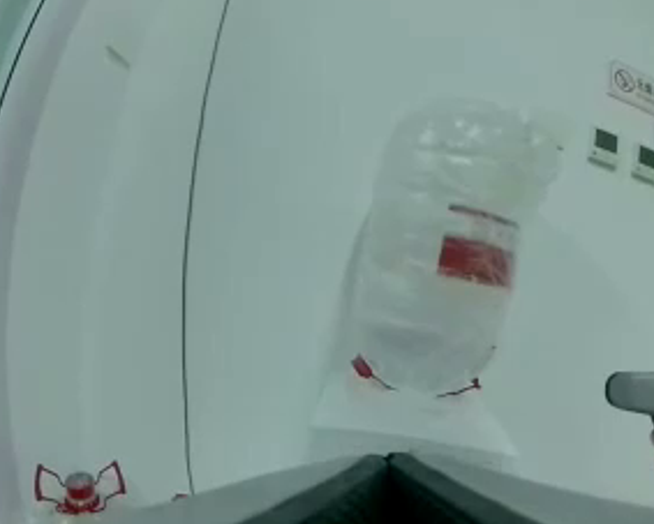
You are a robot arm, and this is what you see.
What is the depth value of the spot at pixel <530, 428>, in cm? Looks like 66.7 cm.
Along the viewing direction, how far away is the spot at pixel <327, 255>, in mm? Somewhere near 725 mm.
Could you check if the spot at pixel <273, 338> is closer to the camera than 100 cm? Yep
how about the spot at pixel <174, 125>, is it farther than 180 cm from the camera Nope
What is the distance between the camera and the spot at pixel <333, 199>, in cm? Approximately 72.7 cm.
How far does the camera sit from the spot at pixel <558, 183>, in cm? Its depth is about 68.0 cm.
